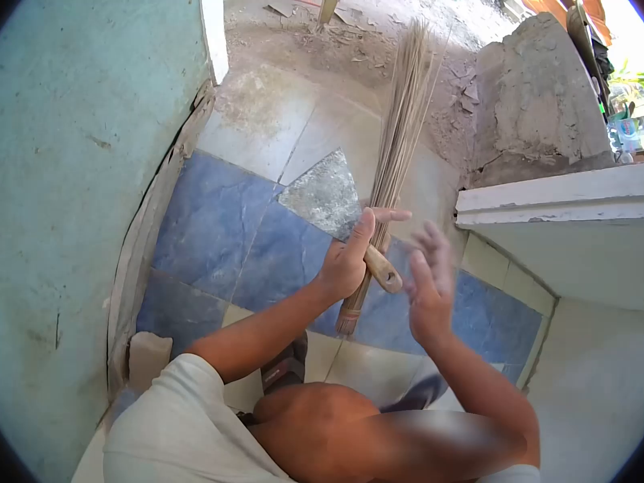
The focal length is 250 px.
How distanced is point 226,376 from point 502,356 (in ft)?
3.669

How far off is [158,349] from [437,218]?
2.630ft

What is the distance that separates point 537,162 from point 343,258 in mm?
603

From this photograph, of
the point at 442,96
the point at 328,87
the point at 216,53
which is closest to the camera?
the point at 216,53

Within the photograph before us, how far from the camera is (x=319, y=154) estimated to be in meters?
0.575

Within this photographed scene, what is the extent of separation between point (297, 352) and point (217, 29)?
0.739 m

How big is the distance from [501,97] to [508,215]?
1.596ft

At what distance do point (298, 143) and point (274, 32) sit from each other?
0.386 metres

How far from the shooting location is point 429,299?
10.43 inches

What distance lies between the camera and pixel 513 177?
51.2 centimetres

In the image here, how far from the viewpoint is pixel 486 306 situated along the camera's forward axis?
74.9 cm

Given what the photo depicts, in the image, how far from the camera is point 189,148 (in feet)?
1.521

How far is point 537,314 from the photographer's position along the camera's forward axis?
86.9 centimetres

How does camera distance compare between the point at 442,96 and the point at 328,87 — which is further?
the point at 442,96

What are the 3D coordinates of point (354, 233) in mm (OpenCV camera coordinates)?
(37, -9, 286)

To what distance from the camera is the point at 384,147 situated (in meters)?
0.307

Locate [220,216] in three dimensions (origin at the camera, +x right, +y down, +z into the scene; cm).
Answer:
(-23.0, -5.5, 52.5)

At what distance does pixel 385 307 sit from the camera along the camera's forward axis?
2.059ft

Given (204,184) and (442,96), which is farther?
(442,96)

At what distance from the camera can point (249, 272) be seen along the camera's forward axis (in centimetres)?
54.8

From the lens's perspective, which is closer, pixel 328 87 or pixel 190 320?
pixel 190 320

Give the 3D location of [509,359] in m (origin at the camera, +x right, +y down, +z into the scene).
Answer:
(0.888, 0.574, 0.823)

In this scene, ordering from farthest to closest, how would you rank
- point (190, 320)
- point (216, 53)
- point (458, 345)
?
point (190, 320)
point (216, 53)
point (458, 345)
